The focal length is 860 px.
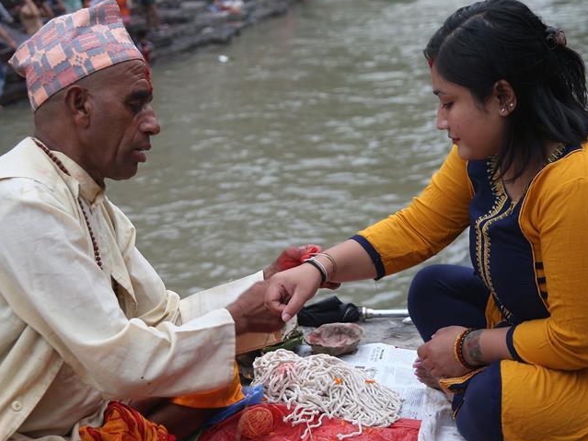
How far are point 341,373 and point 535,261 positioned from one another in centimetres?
105

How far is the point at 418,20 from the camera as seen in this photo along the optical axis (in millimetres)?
16672

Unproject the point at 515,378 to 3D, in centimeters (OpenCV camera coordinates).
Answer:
(64, 46, 247)

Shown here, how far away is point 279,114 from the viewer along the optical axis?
35.7ft

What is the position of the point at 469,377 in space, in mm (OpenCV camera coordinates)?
(556, 498, 2711)

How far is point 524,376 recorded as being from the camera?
8.12ft

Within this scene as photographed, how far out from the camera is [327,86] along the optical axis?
12.2 meters

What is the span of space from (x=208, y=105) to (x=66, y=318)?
9.48 m

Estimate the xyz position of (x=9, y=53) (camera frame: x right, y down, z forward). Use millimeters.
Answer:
(-4096, -2399, 12620)

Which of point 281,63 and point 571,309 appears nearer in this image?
point 571,309

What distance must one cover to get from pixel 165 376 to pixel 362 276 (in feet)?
2.96

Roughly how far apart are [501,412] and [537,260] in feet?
1.50

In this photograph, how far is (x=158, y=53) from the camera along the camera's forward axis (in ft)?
49.0

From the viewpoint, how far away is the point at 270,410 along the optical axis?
313 cm

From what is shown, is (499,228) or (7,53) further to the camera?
(7,53)

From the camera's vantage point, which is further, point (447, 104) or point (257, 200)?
point (257, 200)

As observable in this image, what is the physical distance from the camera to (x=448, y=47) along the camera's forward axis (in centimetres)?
246

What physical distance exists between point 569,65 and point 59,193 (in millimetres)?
1504

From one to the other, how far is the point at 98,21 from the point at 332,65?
11.0m

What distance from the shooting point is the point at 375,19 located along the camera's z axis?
56.8 feet

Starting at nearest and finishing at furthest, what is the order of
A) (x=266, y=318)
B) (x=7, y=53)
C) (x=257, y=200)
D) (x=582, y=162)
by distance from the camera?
(x=582, y=162), (x=266, y=318), (x=257, y=200), (x=7, y=53)

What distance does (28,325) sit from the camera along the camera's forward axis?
2.40m

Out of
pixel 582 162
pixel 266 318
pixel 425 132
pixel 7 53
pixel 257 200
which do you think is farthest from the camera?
pixel 7 53
